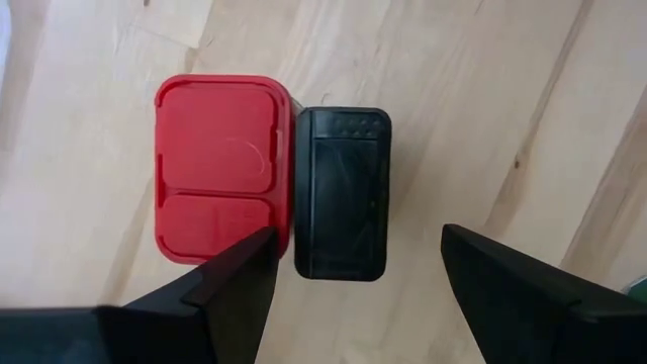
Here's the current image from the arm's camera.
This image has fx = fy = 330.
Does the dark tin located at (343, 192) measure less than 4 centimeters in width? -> yes
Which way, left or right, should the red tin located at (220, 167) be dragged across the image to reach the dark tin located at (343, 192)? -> right
